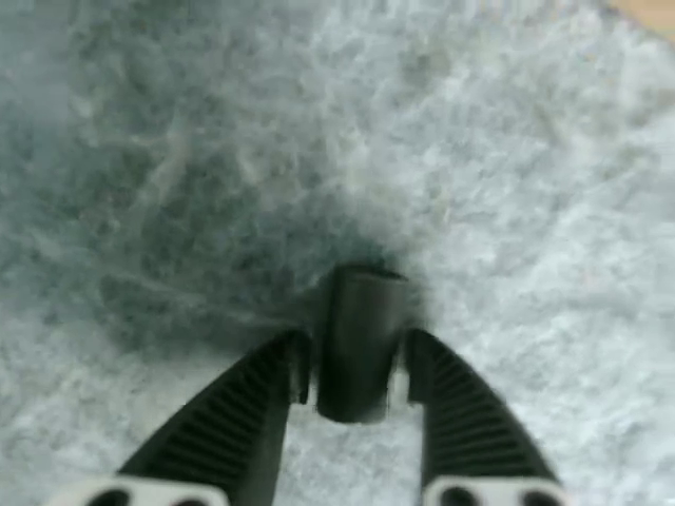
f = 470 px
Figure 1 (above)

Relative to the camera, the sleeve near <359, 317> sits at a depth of 10.3 cm.
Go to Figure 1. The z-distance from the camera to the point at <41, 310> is 10.5 cm.
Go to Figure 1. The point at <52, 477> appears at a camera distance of 11.1 cm.
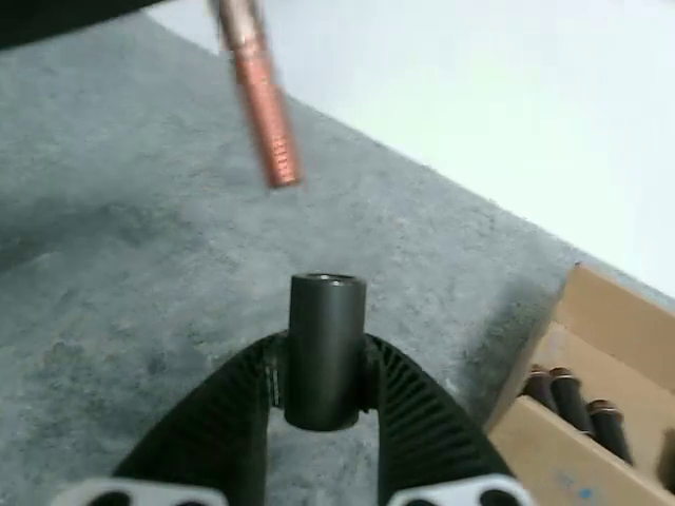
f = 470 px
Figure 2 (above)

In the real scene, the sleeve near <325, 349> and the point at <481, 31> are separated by 38.9 cm, point to point.
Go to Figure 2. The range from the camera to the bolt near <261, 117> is 9.7 cm.
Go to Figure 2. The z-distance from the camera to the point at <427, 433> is 9.0 cm.
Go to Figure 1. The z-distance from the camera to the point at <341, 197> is 10.5 cm.
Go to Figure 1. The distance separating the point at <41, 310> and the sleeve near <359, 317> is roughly 7.0 cm.
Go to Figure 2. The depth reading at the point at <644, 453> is 26.7 cm.
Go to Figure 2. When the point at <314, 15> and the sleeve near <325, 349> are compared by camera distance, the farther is the point at <314, 15>.
